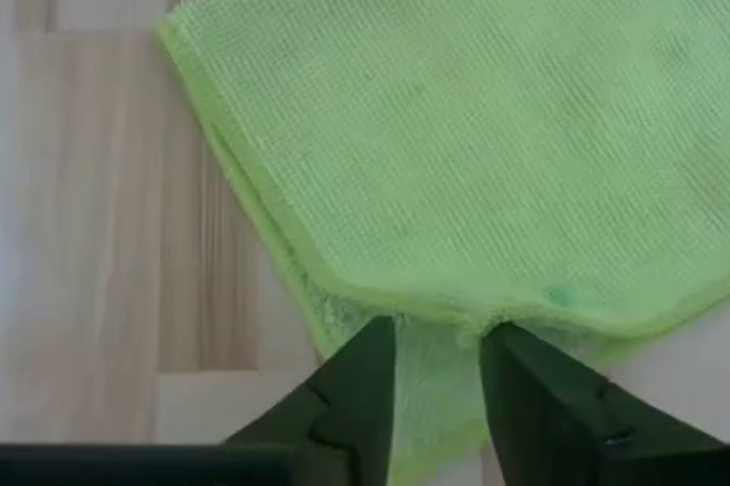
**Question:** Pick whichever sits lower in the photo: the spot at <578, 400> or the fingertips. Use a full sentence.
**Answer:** In the photo, the spot at <578, 400> appears lower than the fingertips.

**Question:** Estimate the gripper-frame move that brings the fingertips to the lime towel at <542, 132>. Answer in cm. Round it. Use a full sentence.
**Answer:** The fingertips will meet the lime towel at <542, 132> after a gripper-frame move of 3 cm right, 3 cm up and 6 cm forward.

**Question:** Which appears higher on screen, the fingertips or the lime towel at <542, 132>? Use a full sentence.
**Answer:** In the photo, the lime towel at <542, 132> appears higher than the fingertips.

